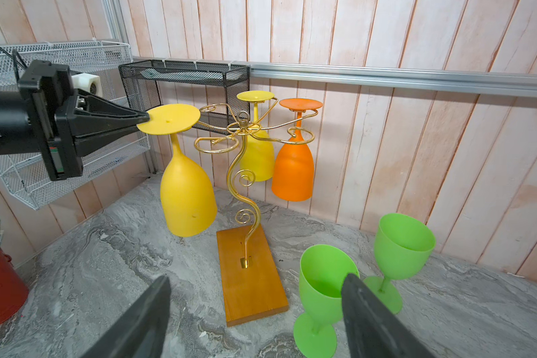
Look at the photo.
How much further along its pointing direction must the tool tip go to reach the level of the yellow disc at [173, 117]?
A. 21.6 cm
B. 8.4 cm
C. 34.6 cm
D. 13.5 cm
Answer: A.
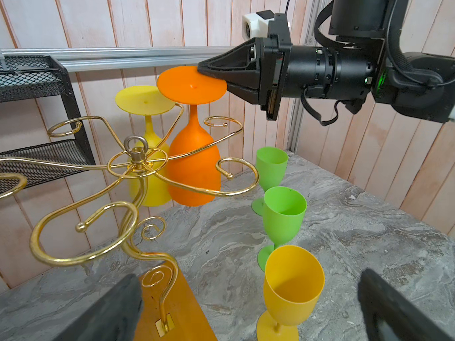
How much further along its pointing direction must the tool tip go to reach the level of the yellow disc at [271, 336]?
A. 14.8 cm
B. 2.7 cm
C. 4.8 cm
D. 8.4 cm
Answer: A.
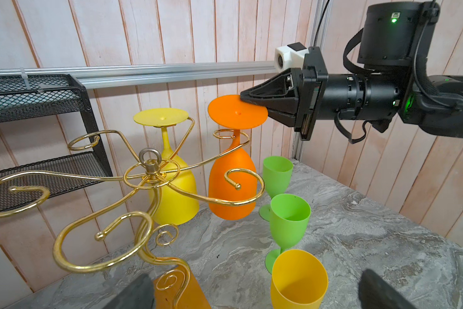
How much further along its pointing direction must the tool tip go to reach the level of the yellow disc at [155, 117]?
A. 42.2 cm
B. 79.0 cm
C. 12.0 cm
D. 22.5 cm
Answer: D.
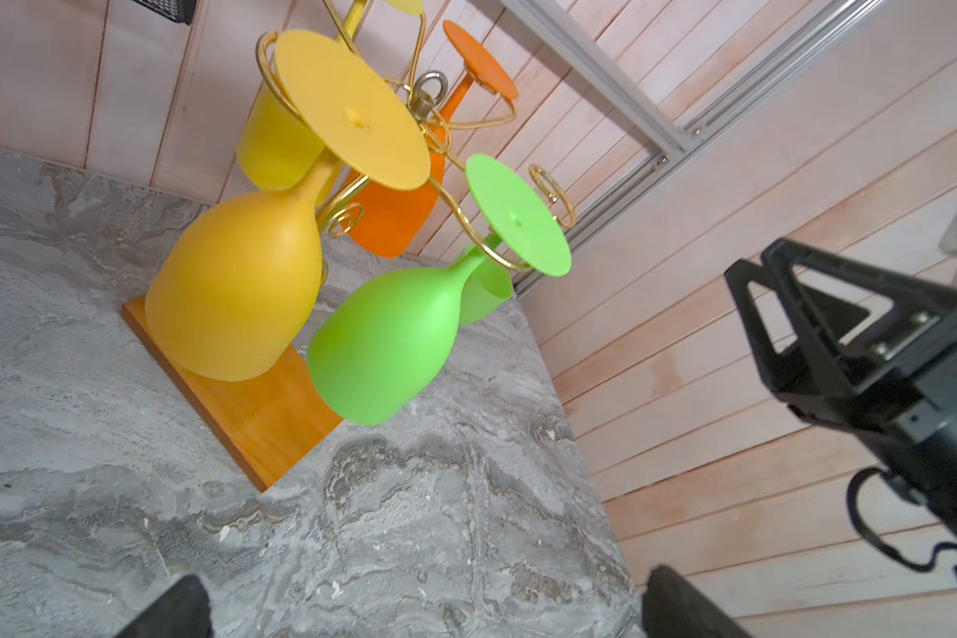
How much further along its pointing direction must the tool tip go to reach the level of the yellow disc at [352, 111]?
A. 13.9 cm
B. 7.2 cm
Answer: A.
